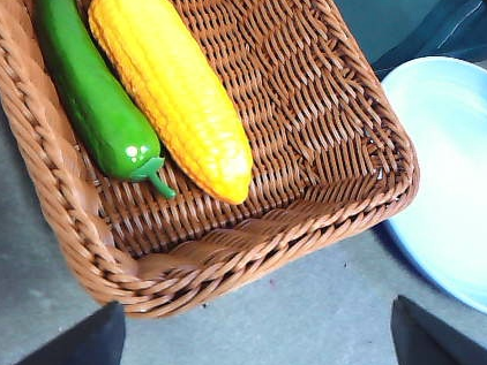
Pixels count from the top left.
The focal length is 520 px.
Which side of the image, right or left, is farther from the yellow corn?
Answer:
Right
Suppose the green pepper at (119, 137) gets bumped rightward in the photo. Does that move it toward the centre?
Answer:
Yes
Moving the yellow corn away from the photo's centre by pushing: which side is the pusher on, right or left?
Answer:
Right
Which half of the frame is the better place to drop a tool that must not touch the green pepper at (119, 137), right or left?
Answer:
Right
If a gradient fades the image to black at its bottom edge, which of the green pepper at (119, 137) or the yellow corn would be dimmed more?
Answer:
The green pepper
